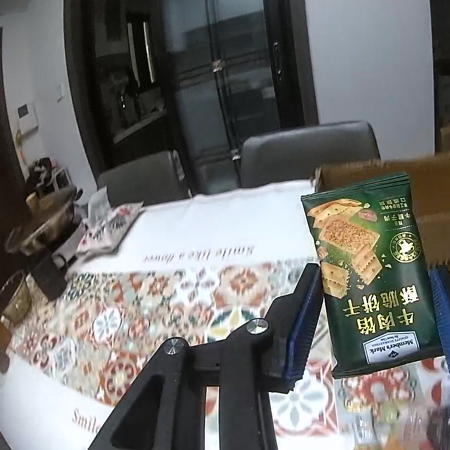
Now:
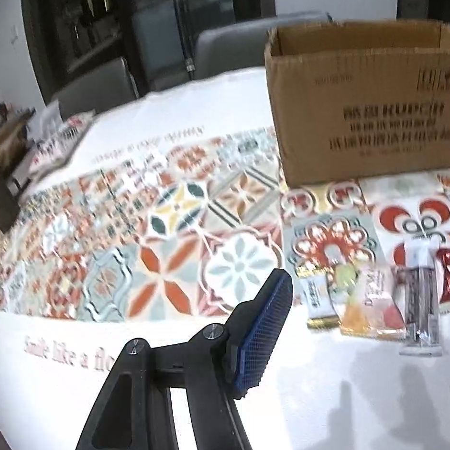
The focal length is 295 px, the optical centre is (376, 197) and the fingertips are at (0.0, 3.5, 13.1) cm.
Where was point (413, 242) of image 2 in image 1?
[449, 382]
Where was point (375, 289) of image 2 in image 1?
[413, 425]
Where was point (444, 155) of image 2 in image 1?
out of view
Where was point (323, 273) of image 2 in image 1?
[368, 409]
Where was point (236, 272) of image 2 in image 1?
[291, 401]
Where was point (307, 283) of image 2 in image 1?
[355, 416]
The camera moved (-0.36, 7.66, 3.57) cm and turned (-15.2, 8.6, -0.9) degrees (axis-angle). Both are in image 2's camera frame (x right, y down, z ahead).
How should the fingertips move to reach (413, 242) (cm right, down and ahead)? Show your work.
In image 1: (449, 382)
Lens distortion: too large to triangulate
Estimated depth ≈ 27.3 cm
Right of the camera = (x - centre x) × depth / focal length = (413 - 376) × 27.3 / 295 = 3.4 cm
Down from the camera = (y - centre y) × depth / focal length = (242 - 197) × 27.3 / 295 = 4.2 cm
Offset = (right, down, depth) - fingertips = (3.4, 4.2, 27.3) - (0.0, 3.5, 13.1) = (3.4, 0.7, 14.2) cm
Is that point where the fingertips would close? no
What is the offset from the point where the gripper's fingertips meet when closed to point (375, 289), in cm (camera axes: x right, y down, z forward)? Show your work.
In image 1: (413, 425)
Lens distortion: too large to triangulate
Estimated depth ≈ 21.8 cm
Right of the camera ≈ 0.0 cm
Down from the camera ≈ 7.0 cm
Offset = (right, down, depth) - fingertips = (0.0, 7.0, 21.8) - (0.0, 3.5, 13.1) = (0.0, 3.5, 8.7) cm
Is that point where the fingertips would close? no
